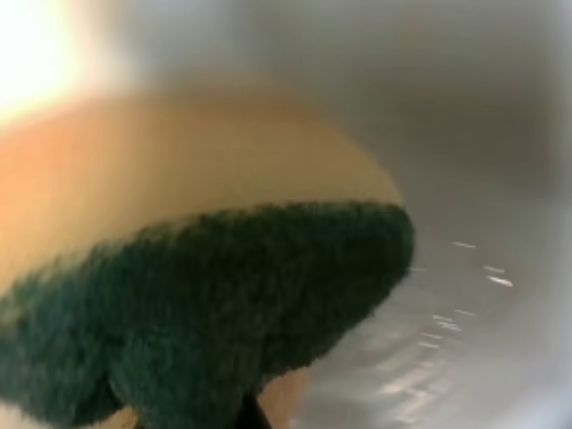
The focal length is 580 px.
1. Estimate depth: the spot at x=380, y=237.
99 mm.
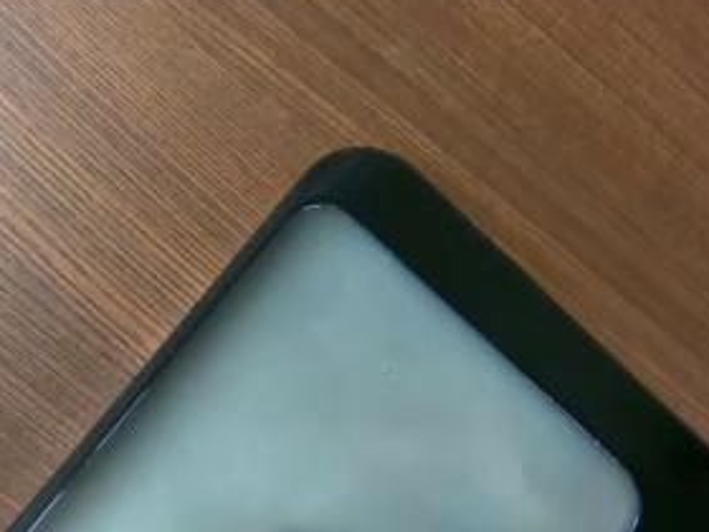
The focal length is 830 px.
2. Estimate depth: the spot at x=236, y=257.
276 mm.
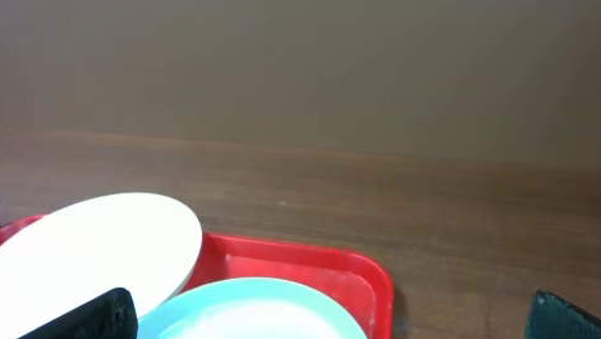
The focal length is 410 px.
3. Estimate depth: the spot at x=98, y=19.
646 mm.
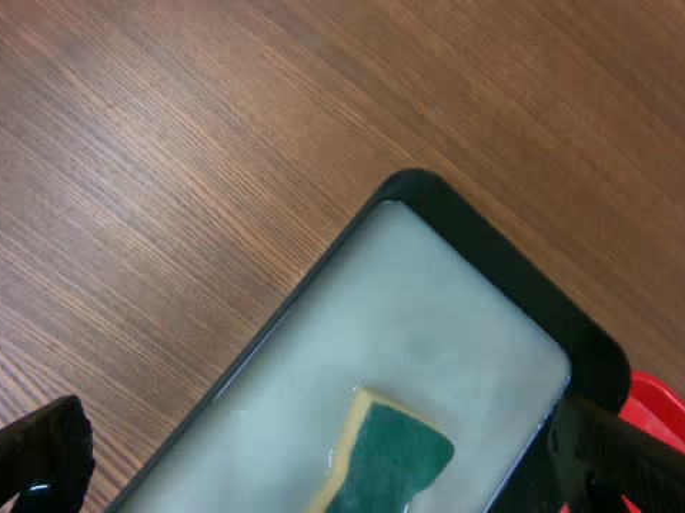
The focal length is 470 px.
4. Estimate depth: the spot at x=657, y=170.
352 mm.
